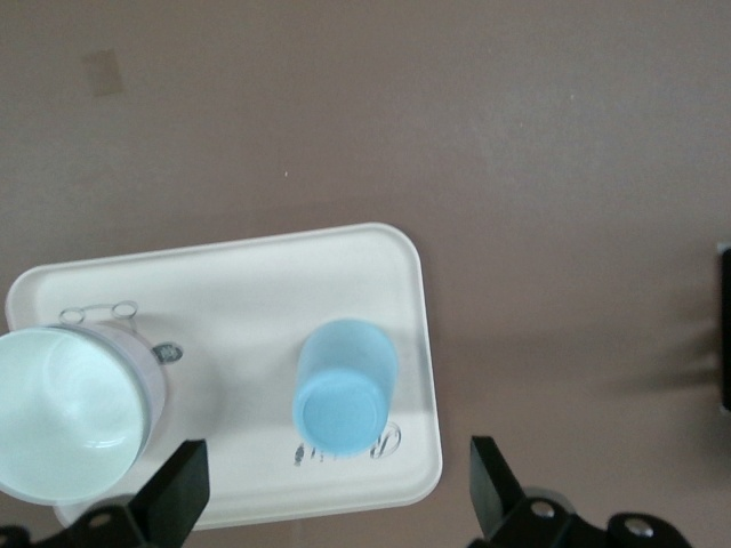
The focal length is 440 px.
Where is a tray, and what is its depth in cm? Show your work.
Pixel: (240, 305)
Edges: (207, 245), (243, 523)
Span in pixels = √((243 - 207)² + (523 - 245)²) = 280 px
Physical span ≈ 22.6 cm
Depth = focal length · physical span / span in pixels = 440 · 22.6 / 280 = 35.5 cm
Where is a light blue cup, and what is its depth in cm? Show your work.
Pixel: (348, 362)
Edges: (297, 377), (391, 396)
Span in pixels = √((391 - 297)² + (396 - 377)²) = 96 px
Physical span ≈ 5.8 cm
Depth = focal length · physical span / span in pixels = 440 · 5.8 / 96 = 26.6 cm
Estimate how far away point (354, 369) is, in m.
0.259
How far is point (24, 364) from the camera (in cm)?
30.9
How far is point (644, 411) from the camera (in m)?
0.345
